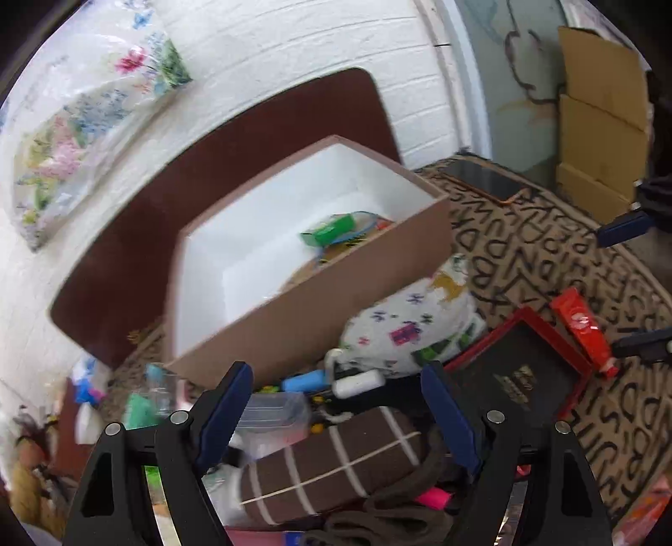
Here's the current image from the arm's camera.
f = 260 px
(1) need distance the red-rimmed black box at (521, 373) to the white patterned pouch at (412, 328)
Reply in plain English.
Solution: The distance from the red-rimmed black box at (521, 373) to the white patterned pouch at (412, 328) is 4.1 in.
(2) I want to know how far the phone at (487, 177) is from the brown cardboard box at (336, 294). Reply in plain English.
Solution: The phone at (487, 177) and the brown cardboard box at (336, 294) sit about 13.1 in from each other.
(3) In this picture, how far from the camera is the white patterned pouch at (412, 328)? Reply in plain English.
Solution: The estimated depth of the white patterned pouch at (412, 328) from the camera is 7.3 in.
(4) Please report the distance between the lens and the spot at pixel (241, 297). Reply in plain English.
Solution: The spot at pixel (241, 297) appears at a camera distance of 14.8 in.
(5) Find the distance between the red-rimmed black box at (521, 373) and the camera. Reply in plain English.
Solution: Along the camera's viewing axis, the red-rimmed black box at (521, 373) is 6.5 in out.
(6) Compute the depth of the phone at (487, 177) in camera coordinates. Reply in plain English.
Solution: The phone at (487, 177) sits 13.2 in from the camera.
(7) in the picture how much farther away the green packet at (331, 231) is than the brown checked pouch at (336, 462)
Reply in plain English.
Solution: In this image, the green packet at (331, 231) is behind the brown checked pouch at (336, 462) by roughly 7.1 in.
